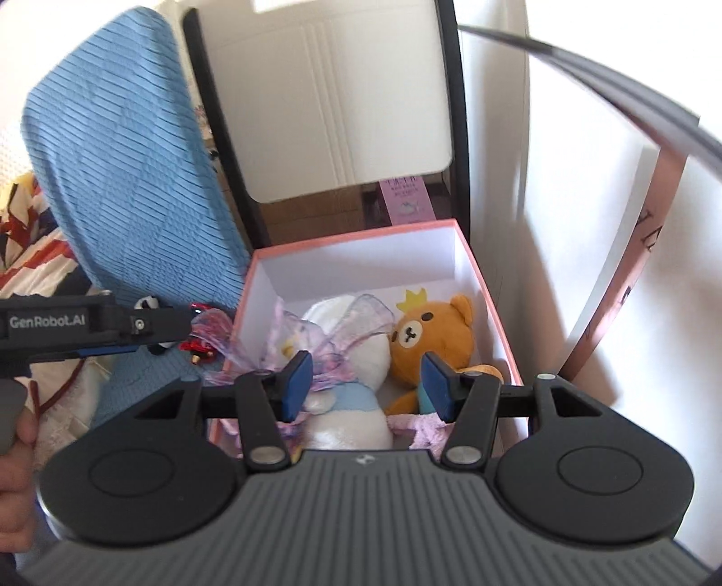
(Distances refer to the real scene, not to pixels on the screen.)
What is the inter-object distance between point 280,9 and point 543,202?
0.416 m

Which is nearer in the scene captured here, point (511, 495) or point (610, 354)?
point (511, 495)

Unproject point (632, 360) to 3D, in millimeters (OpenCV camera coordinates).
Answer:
(263, 73, 242)

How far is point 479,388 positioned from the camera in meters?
0.085

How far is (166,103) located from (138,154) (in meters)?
0.088

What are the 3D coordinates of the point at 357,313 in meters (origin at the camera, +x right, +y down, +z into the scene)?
(-0.006, 0.027, 0.320)

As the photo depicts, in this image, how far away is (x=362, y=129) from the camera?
0.392 meters

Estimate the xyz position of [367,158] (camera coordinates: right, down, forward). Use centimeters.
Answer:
(0.5, -16.7, 41.6)

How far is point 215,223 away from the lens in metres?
0.393

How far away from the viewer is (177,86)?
291 millimetres

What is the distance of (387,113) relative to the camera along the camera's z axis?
0.379 metres

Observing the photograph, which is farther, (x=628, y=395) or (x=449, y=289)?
(x=449, y=289)

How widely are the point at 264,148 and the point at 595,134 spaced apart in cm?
38.8

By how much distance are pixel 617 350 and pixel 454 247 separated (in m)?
0.267

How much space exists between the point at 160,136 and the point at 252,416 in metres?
0.395

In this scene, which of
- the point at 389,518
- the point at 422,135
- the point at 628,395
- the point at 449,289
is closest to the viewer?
the point at 389,518

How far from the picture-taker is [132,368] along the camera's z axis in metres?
0.539

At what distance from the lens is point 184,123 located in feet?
1.040

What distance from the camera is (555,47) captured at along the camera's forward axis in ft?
0.874

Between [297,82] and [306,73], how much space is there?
17mm

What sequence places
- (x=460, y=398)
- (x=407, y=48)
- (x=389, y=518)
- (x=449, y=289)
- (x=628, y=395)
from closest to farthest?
(x=389, y=518) → (x=460, y=398) → (x=628, y=395) → (x=407, y=48) → (x=449, y=289)

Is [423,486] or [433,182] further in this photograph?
[433,182]

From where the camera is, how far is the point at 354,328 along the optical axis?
31.7 centimetres
